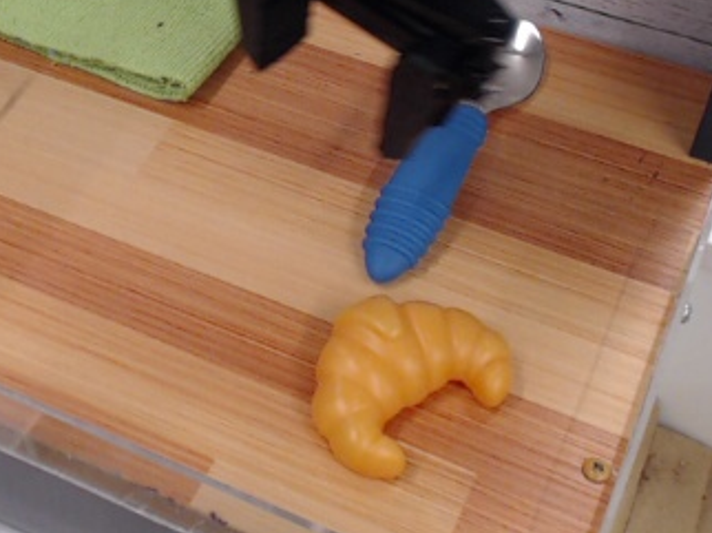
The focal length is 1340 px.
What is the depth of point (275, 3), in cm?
43.6
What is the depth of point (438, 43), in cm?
39.0
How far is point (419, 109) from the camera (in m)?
0.399
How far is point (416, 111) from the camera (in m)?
0.400
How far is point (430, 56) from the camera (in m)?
0.387
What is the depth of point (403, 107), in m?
0.404
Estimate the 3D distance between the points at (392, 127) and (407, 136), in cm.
0.6
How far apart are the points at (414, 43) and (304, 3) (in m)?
0.065
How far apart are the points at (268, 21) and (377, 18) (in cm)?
4.7
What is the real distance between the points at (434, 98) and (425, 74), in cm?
1.2
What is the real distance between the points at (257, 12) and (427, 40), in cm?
6.4
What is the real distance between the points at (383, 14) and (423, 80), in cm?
2.6
